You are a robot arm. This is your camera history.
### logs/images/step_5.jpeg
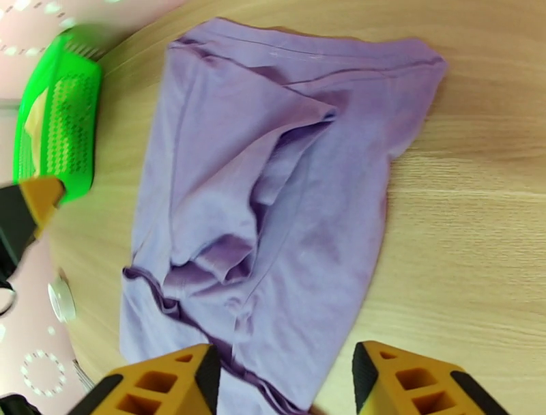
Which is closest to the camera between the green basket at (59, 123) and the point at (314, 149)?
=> the point at (314, 149)
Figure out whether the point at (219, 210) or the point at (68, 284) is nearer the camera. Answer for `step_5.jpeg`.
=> the point at (219, 210)
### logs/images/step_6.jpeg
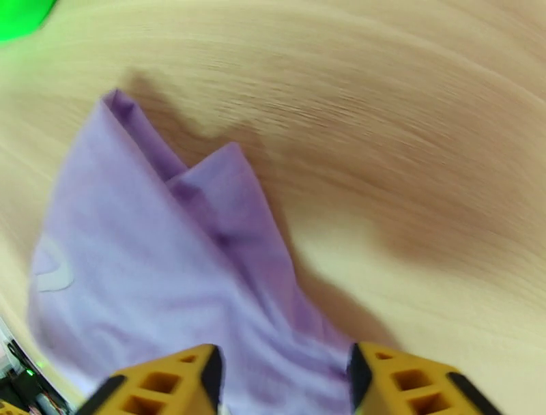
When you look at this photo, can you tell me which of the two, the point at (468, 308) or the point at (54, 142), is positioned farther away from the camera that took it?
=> the point at (54, 142)
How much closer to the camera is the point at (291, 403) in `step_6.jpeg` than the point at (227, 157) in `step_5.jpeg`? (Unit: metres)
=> 0.054 meters
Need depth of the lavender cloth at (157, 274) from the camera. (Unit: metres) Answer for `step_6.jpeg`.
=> 0.144 meters
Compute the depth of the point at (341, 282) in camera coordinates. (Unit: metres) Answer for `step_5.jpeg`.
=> 0.181 meters
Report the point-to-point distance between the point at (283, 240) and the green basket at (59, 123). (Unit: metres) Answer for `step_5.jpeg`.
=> 0.318 meters
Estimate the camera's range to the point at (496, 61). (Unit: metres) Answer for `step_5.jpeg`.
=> 0.118 meters
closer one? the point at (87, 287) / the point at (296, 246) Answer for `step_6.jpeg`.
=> the point at (296, 246)
